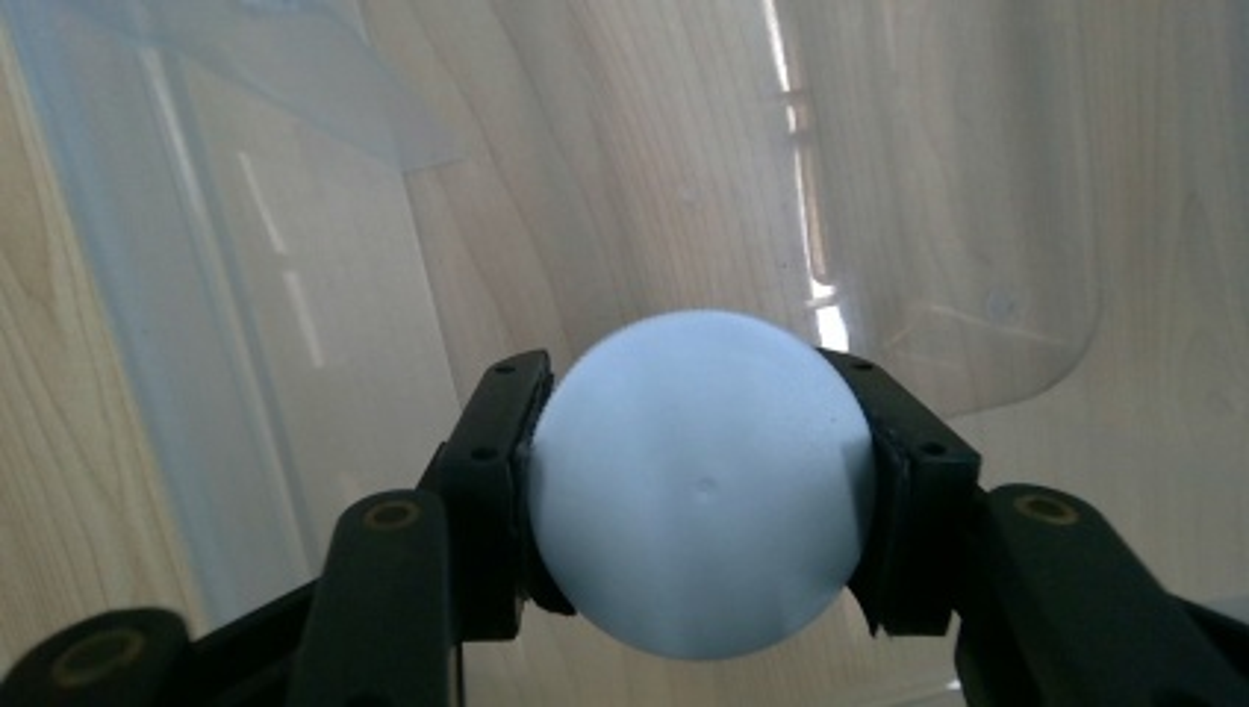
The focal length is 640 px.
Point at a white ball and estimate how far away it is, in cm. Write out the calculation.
Location: (699, 466)
Edges: (701, 313), (701, 658)
Span in the image = 658 - 313 = 345 px
Real span ≈ 4.2 cm
Distance = focal length × real span / span in the image = 640 × 4.2 / 345 = 7.8 cm
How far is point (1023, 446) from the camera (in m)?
0.177
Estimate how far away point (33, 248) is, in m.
0.151
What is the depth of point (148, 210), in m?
0.151
